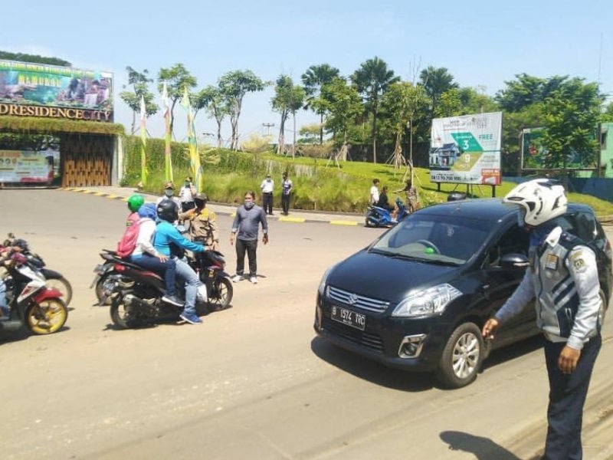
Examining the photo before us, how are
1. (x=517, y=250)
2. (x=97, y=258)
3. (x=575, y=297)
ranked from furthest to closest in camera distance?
1. (x=97, y=258)
2. (x=517, y=250)
3. (x=575, y=297)

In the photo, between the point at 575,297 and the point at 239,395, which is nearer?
the point at 575,297

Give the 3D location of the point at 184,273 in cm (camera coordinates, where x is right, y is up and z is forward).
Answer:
(-160, -57, 699)

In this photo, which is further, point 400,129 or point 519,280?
point 400,129

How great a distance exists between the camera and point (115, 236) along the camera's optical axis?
15.5 meters

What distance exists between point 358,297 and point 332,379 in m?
0.85

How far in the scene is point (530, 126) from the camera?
156 feet

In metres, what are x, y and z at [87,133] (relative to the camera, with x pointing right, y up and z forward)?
(-14.75, 6.54, 36.03)

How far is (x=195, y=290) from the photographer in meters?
7.09

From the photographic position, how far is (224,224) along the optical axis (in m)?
19.6

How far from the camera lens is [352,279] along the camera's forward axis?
17.7ft

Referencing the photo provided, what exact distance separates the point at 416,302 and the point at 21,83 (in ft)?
120

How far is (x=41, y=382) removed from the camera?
5.10 metres

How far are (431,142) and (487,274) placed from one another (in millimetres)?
24499

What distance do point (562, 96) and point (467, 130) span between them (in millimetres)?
31821

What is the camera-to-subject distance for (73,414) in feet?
14.5

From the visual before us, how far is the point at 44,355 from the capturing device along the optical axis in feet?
19.3

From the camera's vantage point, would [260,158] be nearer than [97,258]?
No

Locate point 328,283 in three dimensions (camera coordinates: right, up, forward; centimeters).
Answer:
(23, -56, 563)

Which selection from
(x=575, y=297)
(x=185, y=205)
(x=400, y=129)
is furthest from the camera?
(x=400, y=129)

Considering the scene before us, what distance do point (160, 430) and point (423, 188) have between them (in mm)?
30386

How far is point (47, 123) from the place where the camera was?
3412 cm

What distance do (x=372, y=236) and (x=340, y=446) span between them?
44.6 ft
